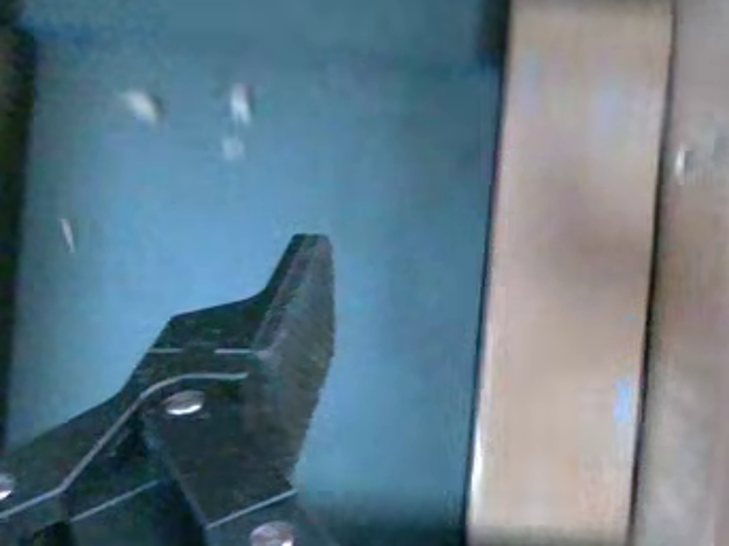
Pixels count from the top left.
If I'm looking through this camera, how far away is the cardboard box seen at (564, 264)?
29.5 centimetres.
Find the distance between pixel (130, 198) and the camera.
35.3 centimetres.
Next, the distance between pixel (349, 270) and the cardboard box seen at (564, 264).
8.5 centimetres.
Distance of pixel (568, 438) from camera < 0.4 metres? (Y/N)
Y.
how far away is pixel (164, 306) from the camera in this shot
35.4 centimetres.
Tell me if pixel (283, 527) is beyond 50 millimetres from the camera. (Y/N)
Y.
